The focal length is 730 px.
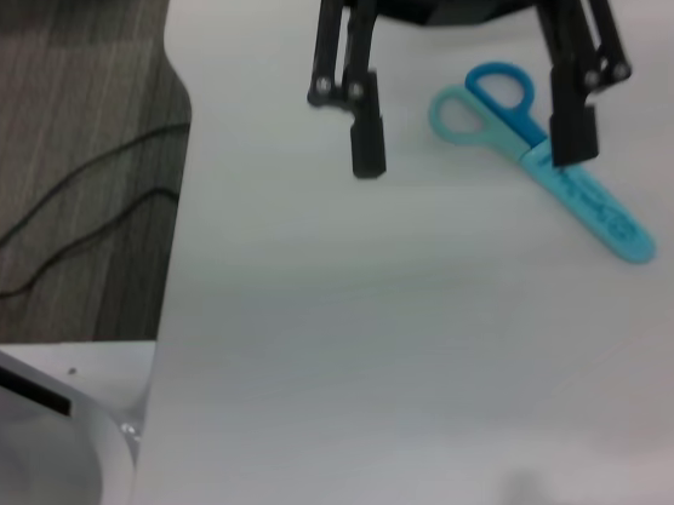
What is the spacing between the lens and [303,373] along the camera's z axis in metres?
0.312

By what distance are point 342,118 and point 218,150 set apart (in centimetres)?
6.5

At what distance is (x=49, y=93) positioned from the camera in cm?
146.8

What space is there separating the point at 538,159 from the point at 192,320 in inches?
6.75

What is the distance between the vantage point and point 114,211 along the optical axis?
1307 millimetres

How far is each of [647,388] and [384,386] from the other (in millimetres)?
100

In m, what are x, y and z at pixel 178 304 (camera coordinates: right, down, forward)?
(-0.073, 0.024, 0.338)

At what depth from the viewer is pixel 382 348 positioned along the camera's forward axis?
310mm

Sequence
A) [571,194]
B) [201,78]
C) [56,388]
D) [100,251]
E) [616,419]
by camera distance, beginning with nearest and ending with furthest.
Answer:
[616,419]
[571,194]
[201,78]
[56,388]
[100,251]

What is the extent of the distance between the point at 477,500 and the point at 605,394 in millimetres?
64

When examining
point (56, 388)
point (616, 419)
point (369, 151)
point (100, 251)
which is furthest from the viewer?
point (100, 251)

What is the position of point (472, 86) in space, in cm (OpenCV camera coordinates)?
(6.5, -8.0, 35.3)

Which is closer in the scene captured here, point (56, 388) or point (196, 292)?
point (196, 292)

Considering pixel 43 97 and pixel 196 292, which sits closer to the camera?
pixel 196 292

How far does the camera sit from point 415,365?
304 millimetres

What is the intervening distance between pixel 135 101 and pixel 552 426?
127.8cm

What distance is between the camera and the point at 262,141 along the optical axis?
1.213ft

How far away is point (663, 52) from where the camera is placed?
0.348 metres

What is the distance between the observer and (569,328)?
30.0 cm

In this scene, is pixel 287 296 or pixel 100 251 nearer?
pixel 287 296

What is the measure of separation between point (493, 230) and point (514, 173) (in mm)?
30

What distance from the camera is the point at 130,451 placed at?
0.748m

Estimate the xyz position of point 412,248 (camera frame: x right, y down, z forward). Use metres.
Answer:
(0.034, -0.002, 0.328)
